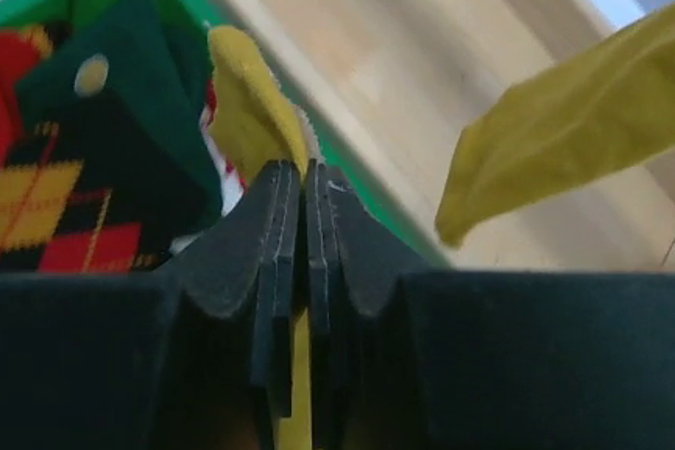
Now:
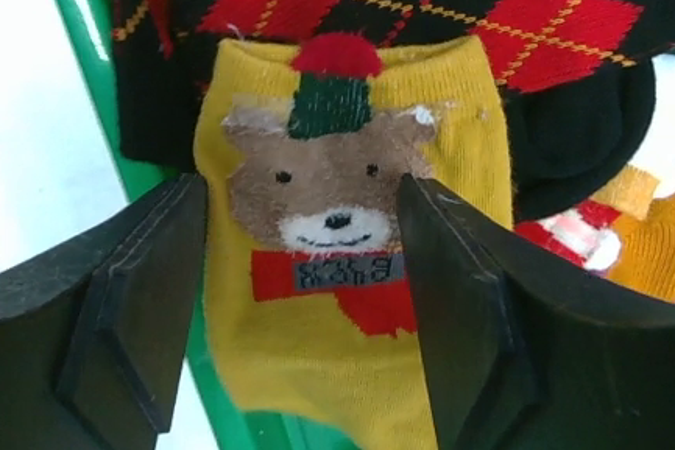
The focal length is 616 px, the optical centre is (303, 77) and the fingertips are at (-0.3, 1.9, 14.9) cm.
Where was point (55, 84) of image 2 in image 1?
out of view
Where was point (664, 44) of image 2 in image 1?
[170, 233]
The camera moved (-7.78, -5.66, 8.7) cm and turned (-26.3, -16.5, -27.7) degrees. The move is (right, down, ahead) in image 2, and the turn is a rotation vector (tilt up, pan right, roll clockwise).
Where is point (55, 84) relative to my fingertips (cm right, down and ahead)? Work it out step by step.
In image 1: out of view, so can't triangulate
Depth ≈ 22.1 cm
Right of the camera = (x - centre x) * depth / focal length = (55 - 303) * 22.1 / 616 = -8.9 cm
Down from the camera = (y - centre y) * depth / focal length = (84 - 77) * 22.1 / 616 = 0.3 cm
Offset = (right, down, depth) - fingertips = (-8.9, 0.3, 22.1) - (-0.3, 1.9, 14.9) = (-8.6, -1.6, 7.2) cm
Is that point where the fingertips would close? no
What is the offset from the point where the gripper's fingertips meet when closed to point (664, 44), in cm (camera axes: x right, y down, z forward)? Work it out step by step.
In image 1: (170, 233)
Lens distortion: small
With the camera's turn undone = (170, 233) rotated by (26.3, 16.5, 27.7) degrees = (358, -82)
Disparity in x = 358 - 664 = -306 px
Pixels from centre = 358 - 303 = 55 px
Depth = (focal length * move right - pixels from centre * move ahead) / disparity = (616 * (-7.78) - 55 * 8.7) / (-306) = (-4792.48 - 478.5) / (-306) = -5270.98 / (-306) = 17.2 cm
Right of the camera = (x - centre x) * depth / focal length = (664 - 303) * 17.2 / 616 = 10.1 cm
Down from the camera = (y - centre y) * depth / focal length = (44 - 77) * 17.2 / 616 = -0.9 cm
Offset = (right, down, depth) - fingertips = (10.1, -0.9, 17.2) - (-0.3, 1.9, 14.9) = (10.4, -2.8, 2.3) cm
Is that point where the fingertips would close? no
